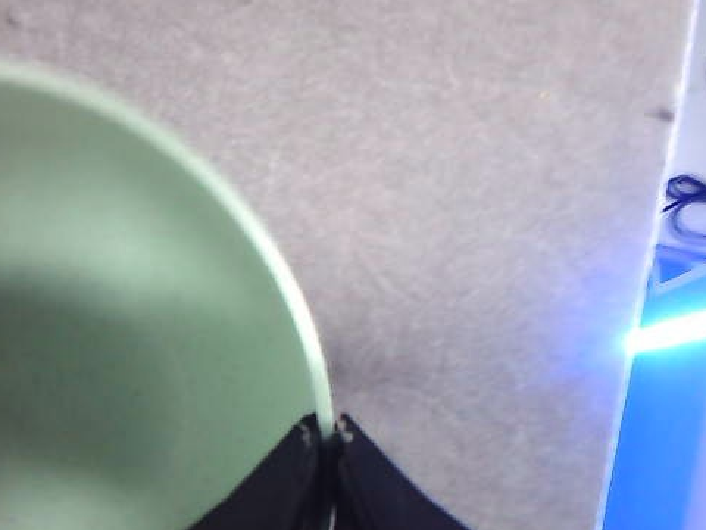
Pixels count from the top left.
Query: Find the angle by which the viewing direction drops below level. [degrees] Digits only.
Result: 81
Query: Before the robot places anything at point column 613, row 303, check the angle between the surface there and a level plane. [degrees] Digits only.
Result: 0
